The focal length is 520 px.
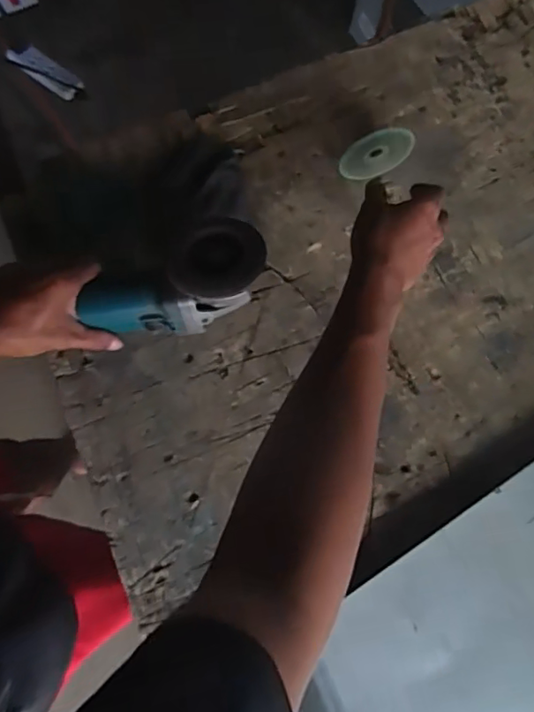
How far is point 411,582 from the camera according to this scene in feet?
1.672

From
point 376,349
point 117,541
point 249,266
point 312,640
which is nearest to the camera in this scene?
point 312,640

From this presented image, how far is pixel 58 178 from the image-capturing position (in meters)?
0.647

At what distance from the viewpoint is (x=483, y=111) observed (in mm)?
621

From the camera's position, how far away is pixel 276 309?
591 mm

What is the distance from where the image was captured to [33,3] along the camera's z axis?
5.177 ft

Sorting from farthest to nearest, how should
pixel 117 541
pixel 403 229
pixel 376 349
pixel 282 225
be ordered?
pixel 282 225
pixel 117 541
pixel 403 229
pixel 376 349

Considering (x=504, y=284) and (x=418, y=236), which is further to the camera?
(x=504, y=284)

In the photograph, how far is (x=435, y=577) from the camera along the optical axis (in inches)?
20.10

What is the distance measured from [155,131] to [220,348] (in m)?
0.291

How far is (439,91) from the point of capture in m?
0.631

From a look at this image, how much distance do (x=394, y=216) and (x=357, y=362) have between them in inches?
5.61

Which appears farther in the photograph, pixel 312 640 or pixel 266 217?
pixel 266 217

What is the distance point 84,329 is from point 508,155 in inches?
21.08

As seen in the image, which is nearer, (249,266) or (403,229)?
(403,229)

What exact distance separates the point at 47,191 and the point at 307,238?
0.327 meters

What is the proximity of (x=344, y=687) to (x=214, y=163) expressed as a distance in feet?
1.802

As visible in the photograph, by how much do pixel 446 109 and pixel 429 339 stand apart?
30.9cm

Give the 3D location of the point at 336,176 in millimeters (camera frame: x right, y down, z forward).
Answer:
(86, -224, 612)

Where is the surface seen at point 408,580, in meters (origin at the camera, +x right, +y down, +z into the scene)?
(0.134, 0.203, 0.509)

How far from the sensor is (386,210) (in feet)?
1.404

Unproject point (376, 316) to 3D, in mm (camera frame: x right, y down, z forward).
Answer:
(82, -32, 380)

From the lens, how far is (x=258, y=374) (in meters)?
0.575
